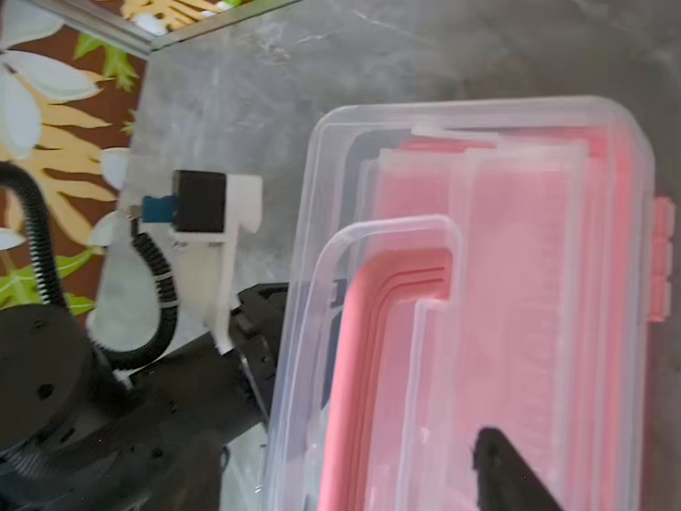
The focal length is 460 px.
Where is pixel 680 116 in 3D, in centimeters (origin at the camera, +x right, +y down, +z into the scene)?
(19.7, -7.6, 26.0)

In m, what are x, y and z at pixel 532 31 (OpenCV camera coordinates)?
(0.140, -0.153, 0.321)

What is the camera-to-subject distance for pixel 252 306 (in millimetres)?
273

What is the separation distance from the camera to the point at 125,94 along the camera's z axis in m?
0.804

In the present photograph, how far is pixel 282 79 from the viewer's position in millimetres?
509

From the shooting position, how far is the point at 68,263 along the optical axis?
2.566ft

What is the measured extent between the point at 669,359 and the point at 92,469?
287 millimetres

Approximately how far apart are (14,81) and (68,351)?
0.696 metres

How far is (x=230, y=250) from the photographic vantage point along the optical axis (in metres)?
0.253

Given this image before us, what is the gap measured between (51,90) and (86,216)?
200 mm

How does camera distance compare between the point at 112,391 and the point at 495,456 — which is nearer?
the point at 495,456

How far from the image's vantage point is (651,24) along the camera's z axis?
0.893ft

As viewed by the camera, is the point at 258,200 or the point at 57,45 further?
the point at 57,45

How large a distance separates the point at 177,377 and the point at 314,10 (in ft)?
1.292

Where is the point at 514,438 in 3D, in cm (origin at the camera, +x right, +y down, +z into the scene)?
(8.1, 7.8, 22.8)

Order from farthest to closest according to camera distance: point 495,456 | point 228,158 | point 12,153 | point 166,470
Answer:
point 12,153, point 228,158, point 166,470, point 495,456

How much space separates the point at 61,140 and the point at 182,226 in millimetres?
648

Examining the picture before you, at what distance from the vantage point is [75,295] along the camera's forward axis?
79.6 centimetres

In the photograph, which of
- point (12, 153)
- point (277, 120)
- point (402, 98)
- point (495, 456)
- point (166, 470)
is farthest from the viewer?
point (12, 153)

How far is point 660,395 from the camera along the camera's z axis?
260mm

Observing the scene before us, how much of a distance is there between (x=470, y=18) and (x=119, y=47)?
673mm

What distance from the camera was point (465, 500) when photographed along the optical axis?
0.800ft

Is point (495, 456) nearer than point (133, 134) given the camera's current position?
Yes
